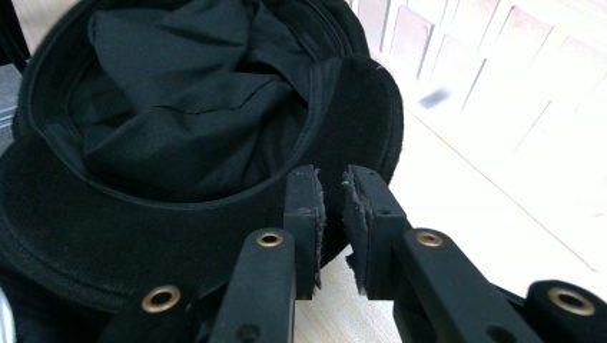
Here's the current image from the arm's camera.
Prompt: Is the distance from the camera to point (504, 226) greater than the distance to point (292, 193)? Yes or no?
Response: yes

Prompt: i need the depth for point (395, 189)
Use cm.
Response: 20.2 cm

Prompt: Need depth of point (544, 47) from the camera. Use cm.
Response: 19.9 cm

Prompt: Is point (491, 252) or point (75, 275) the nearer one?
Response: point (75, 275)

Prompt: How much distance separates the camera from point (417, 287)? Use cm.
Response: 6.1 cm

